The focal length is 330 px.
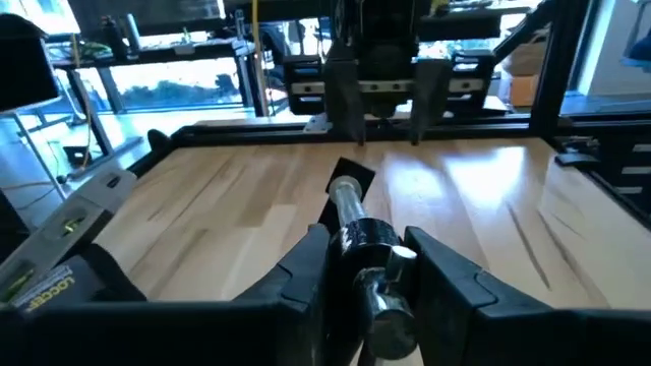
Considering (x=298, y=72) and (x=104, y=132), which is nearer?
(x=298, y=72)

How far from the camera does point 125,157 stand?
2726 mm

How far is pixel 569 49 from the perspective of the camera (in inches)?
20.32

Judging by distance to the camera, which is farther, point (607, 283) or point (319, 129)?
point (319, 129)

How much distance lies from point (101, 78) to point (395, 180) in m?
4.02

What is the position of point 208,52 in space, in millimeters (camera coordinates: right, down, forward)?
(-664, -739, 1806)

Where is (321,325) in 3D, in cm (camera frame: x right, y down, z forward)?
(-0.2, 3.3, 7.7)

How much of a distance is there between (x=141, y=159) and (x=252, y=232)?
1.140 feet

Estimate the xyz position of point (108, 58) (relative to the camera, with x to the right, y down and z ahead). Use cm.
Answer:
(-130.9, -76.1, 193.8)

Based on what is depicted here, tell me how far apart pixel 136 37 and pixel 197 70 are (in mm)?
1575

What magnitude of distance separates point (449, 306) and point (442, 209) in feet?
1.25

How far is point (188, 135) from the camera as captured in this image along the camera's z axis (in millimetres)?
718

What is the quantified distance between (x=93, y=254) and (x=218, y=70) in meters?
3.50

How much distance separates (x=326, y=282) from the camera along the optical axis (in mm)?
82

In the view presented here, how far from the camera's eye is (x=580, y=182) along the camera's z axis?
1.491 feet

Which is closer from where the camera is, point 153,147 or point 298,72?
point 298,72

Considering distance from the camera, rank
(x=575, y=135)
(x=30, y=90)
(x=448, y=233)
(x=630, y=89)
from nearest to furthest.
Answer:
(x=30, y=90) < (x=448, y=233) < (x=575, y=135) < (x=630, y=89)

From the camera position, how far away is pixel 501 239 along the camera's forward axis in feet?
1.21

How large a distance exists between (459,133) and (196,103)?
137.02 inches

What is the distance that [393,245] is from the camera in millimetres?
91

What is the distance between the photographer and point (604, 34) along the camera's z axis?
7.961ft

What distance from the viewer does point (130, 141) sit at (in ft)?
9.79

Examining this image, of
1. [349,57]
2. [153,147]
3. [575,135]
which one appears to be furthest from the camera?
[153,147]
